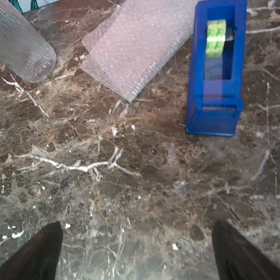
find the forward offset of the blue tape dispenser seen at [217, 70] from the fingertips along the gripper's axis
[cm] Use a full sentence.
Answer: The axial distance from the jaws to the blue tape dispenser seen at [217, 70] is 14.5 centimetres.
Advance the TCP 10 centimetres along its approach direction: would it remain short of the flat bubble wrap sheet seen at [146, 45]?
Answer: Yes.
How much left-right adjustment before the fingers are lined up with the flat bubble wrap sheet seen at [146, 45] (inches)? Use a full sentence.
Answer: The left-right offset of the flat bubble wrap sheet seen at [146, 45] with respect to the end effector is 0.7 inches to the right.
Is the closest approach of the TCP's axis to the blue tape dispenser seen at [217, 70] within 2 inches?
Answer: No.
